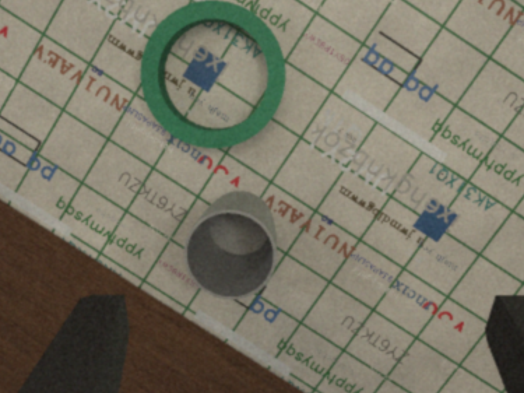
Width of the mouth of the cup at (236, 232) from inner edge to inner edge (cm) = 5.4
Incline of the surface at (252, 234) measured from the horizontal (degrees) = 0
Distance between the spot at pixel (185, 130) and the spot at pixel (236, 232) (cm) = 8.8
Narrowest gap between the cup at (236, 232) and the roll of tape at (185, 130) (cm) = 3.4
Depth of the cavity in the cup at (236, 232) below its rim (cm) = 7.7
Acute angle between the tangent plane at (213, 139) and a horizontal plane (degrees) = 1
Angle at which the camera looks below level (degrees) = 78
